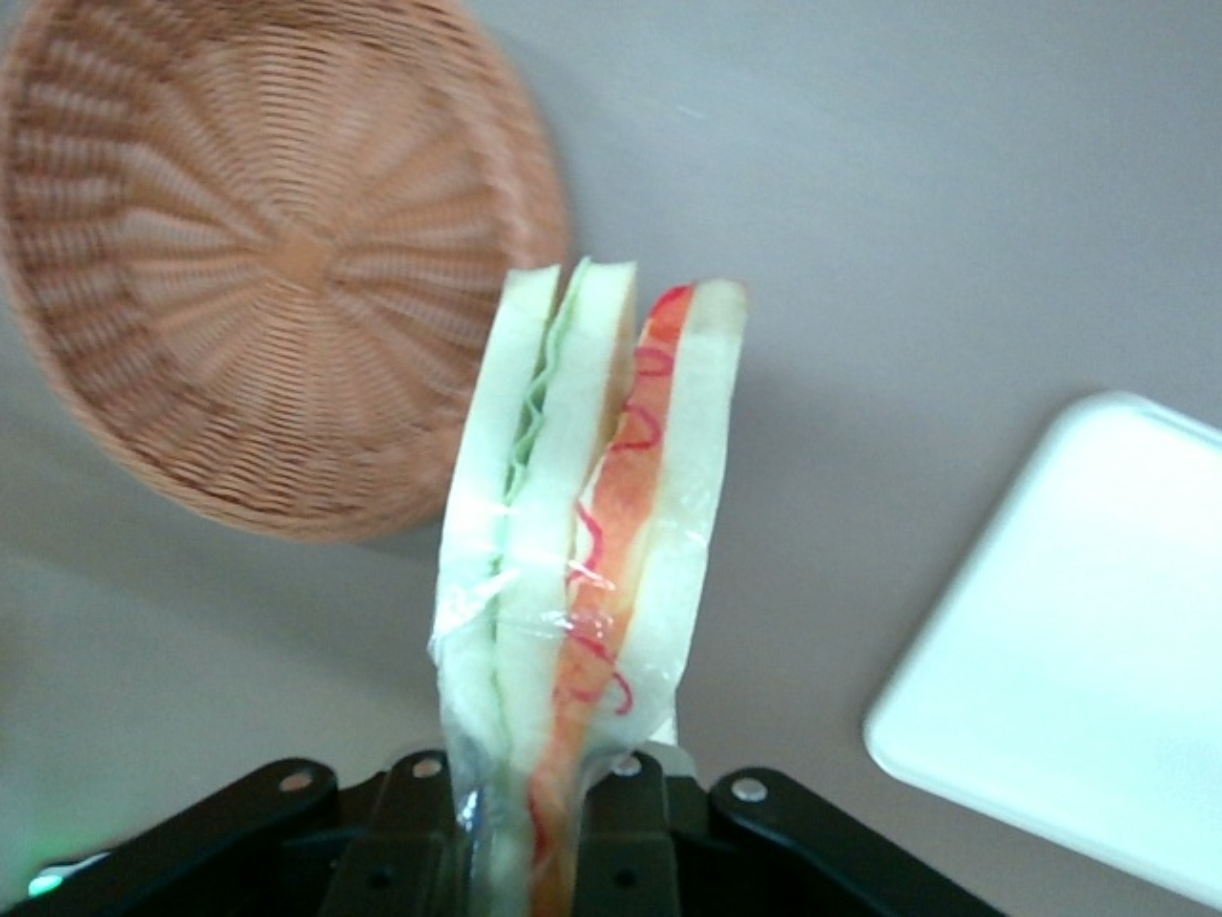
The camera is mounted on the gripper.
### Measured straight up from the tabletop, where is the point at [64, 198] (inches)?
about 1.1 in

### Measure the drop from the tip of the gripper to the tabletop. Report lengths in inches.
about 10.5 in

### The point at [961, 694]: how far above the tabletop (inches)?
about 0.0 in

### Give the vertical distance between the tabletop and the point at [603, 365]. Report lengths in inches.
about 10.8 in

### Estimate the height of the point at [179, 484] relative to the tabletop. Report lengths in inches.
about 2.0 in

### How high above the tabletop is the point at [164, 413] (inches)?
about 1.1 in

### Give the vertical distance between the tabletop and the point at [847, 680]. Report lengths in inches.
about 0.0 in

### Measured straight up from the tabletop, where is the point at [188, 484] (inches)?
about 1.9 in

